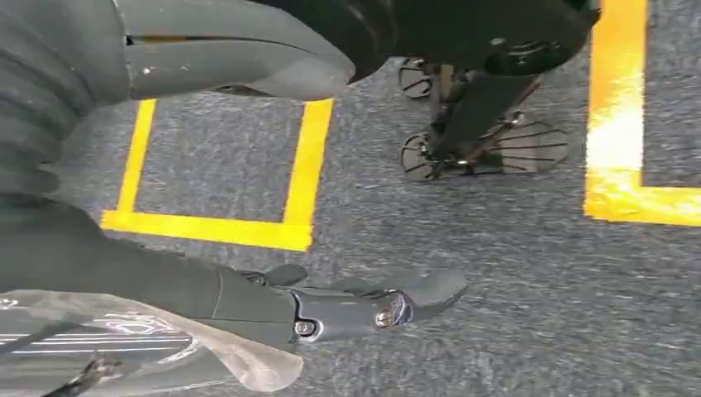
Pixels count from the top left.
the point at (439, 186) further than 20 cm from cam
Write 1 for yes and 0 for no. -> 1
